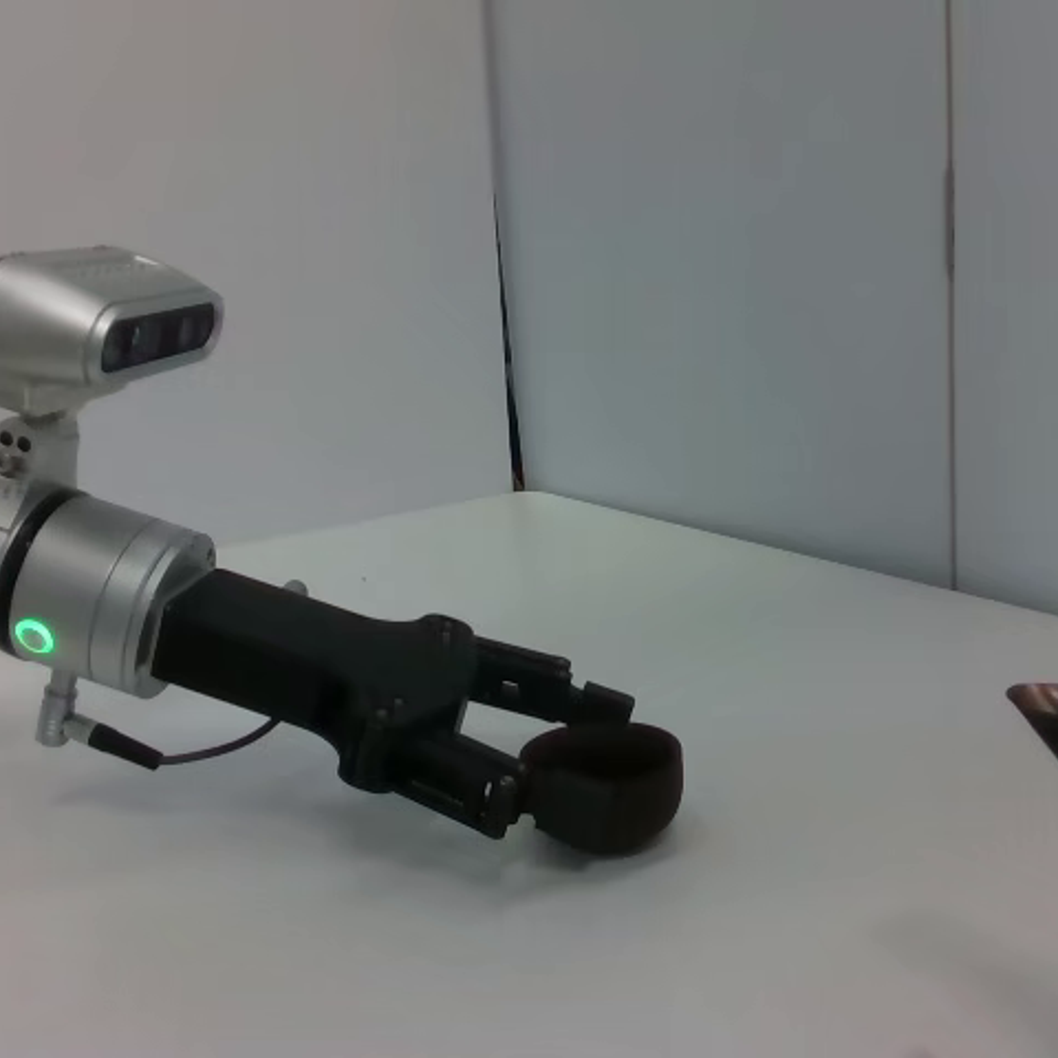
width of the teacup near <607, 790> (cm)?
About 5.0 cm, judging by the image.
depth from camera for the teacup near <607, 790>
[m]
0.398 m or so.
